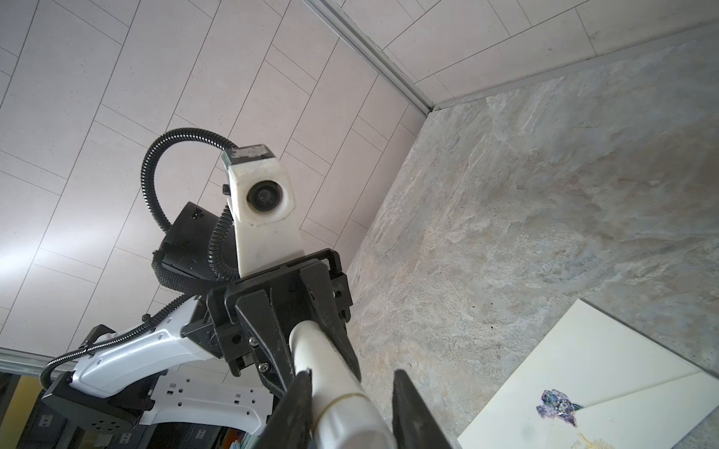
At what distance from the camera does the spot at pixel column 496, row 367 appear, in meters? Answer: Looks like 0.324 m.
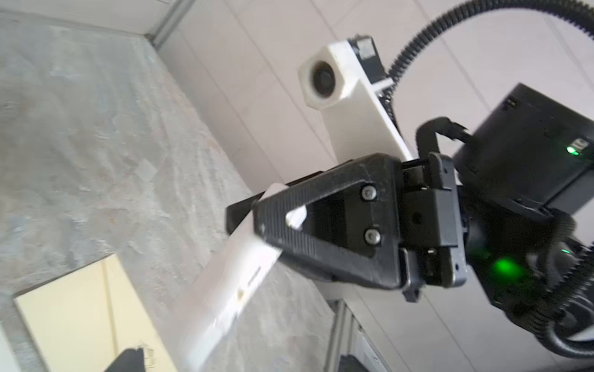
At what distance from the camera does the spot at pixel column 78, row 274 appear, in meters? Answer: Looks like 0.289 m.
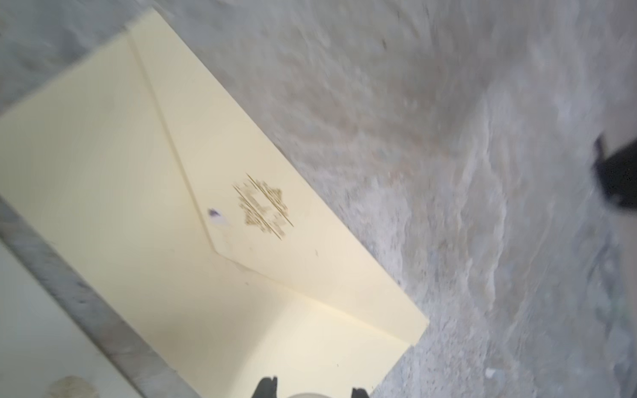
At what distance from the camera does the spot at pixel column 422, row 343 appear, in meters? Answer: Looks like 0.167 m.
